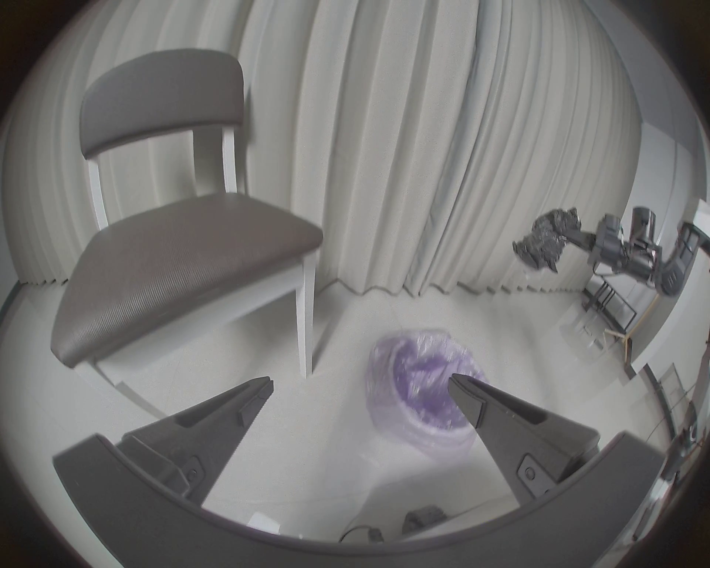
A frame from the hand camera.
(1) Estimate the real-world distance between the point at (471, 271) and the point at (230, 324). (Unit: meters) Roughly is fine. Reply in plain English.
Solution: Looks like 1.19 meters.
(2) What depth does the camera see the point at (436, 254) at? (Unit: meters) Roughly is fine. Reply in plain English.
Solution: The camera is 0.78 meters from the point at (436, 254).
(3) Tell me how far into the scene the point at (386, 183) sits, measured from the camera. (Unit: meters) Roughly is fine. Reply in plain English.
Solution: 0.56 meters, roughly.
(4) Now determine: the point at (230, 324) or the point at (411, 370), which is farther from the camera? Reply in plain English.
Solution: My answer is the point at (230, 324).
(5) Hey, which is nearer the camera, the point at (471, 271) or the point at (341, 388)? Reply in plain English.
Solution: The nearer one is the point at (341, 388).
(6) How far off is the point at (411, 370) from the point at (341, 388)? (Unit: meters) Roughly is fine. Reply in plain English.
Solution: The distance is about 0.21 meters.
